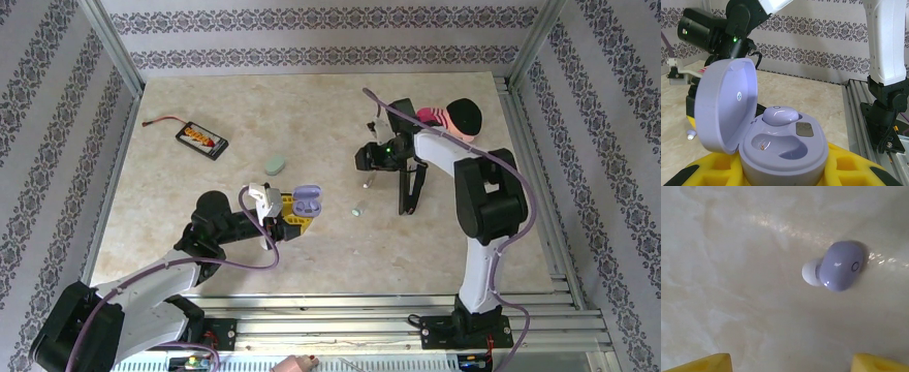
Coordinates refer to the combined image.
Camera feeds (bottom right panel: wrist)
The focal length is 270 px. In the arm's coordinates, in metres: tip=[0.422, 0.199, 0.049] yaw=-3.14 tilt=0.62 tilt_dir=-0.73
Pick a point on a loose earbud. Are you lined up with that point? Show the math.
Loose earbud: at (839, 265)
Going straight down, the gripper lands at: (829, 336)
Error right in the image ~ 0.009 m
Error up in the image ~ 0.034 m
Image right, in the arm's axes = (cos(yaw), sin(yaw)) = (cos(-3.14), sin(-3.14)) = (-1.000, -0.002)
Image up, in the arm's axes = (-sin(yaw), cos(yaw)) = (0.002, -1.000)
Move = error right * image right + error up * image up = 0.009 * (-1.000, -0.002) + 0.034 * (0.002, -1.000) = (-0.009, -0.034) m
Target = tip + move = (0.422, 0.199) + (-0.009, -0.034) = (0.413, 0.165) m
Distance to move = sqrt((-0.009)**2 + (-0.034)**2) = 0.035 m
Lined up (within 0.02 m)? 0.035 >= 0.02, so no
